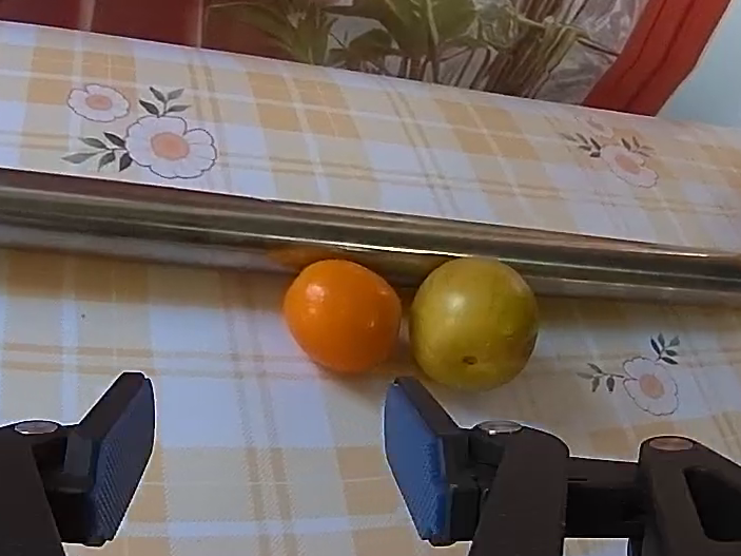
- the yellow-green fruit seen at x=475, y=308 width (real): 4.4 centimetres
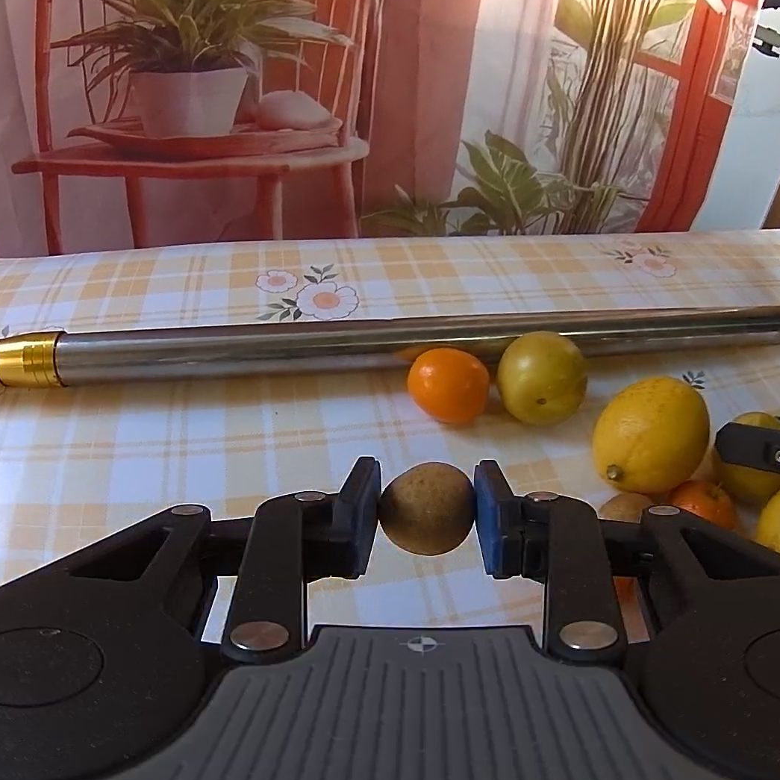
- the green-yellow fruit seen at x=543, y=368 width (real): 4.5 centimetres
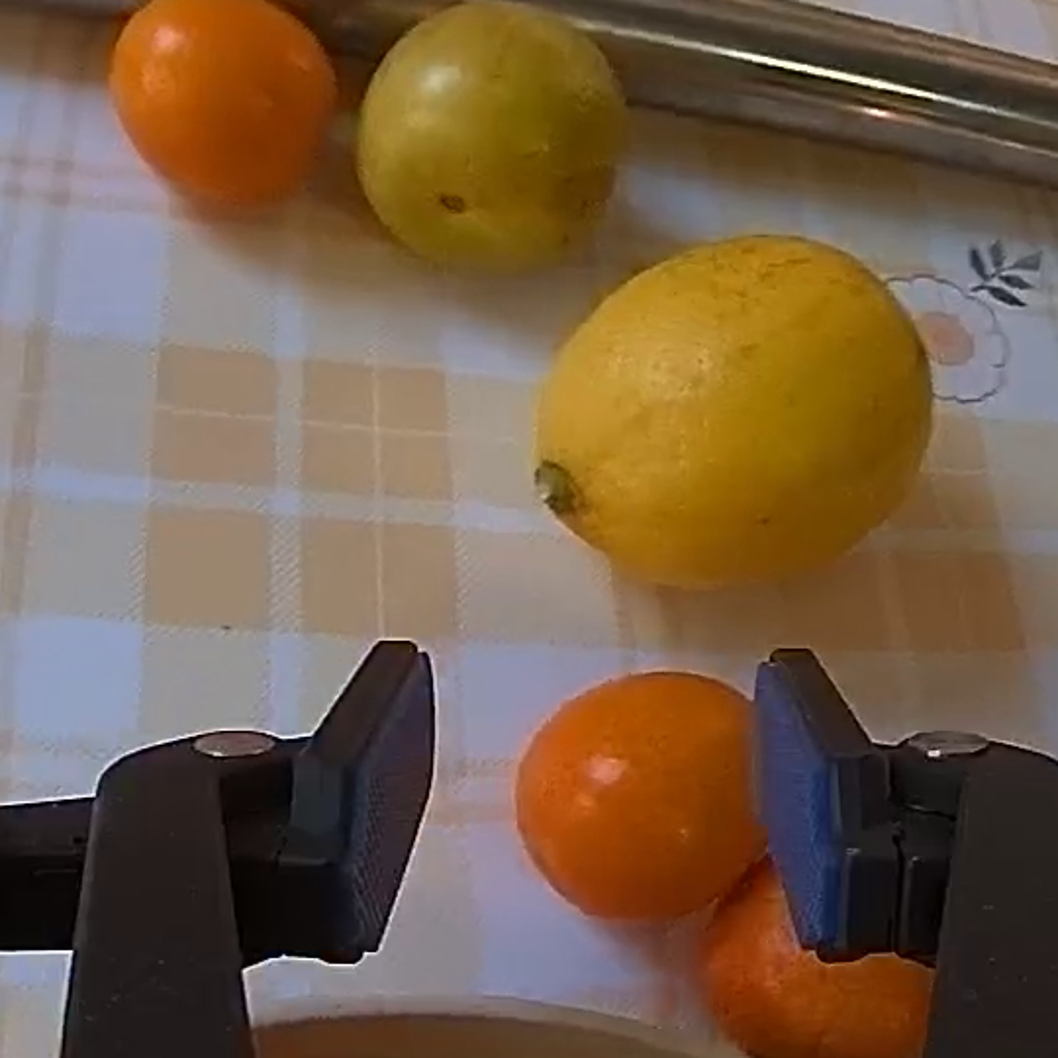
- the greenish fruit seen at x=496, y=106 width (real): 4.4 centimetres
